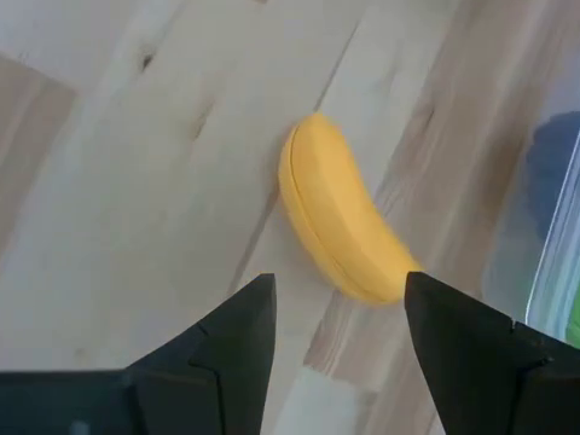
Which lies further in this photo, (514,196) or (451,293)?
(514,196)

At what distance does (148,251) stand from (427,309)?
0.127 m

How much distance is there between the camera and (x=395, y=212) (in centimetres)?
19.6

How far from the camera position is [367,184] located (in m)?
0.193

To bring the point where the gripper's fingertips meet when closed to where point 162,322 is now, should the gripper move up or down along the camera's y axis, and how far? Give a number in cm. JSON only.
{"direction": "down", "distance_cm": 2.7}

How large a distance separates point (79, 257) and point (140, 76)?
0.083m

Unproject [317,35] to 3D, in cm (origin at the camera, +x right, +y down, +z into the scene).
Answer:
(1.3, -8.7, 18.8)

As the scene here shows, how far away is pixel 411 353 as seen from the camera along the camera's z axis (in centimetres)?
19.8

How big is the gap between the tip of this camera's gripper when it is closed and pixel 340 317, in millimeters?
88

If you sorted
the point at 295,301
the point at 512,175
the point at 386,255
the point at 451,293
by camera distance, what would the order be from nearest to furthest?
1. the point at 451,293
2. the point at 386,255
3. the point at 295,301
4. the point at 512,175

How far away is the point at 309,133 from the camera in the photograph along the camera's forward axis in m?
0.157

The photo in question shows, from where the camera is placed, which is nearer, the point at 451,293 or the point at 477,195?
the point at 451,293

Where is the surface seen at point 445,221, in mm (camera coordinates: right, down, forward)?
(81, 2, 201)

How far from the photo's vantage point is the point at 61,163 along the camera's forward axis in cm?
16.8

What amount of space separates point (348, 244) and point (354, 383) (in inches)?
3.08

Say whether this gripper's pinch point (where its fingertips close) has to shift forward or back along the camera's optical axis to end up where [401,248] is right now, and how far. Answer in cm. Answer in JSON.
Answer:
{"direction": "forward", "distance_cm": 6.1}

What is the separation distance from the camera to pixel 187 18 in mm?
177

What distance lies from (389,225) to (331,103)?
6.6 cm

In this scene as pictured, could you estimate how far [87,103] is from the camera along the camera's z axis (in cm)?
17.0

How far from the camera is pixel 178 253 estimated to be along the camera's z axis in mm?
177

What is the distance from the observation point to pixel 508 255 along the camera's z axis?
208 millimetres

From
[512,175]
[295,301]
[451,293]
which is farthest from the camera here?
[512,175]

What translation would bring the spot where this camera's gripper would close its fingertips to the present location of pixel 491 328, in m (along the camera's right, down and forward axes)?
(0.022, 0.001, -0.039)

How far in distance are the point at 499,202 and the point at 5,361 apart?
0.800ft

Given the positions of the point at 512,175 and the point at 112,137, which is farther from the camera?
the point at 512,175

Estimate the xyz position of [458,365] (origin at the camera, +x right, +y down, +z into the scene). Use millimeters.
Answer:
(33, 29, 74)

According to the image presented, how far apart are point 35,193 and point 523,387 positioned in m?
0.182
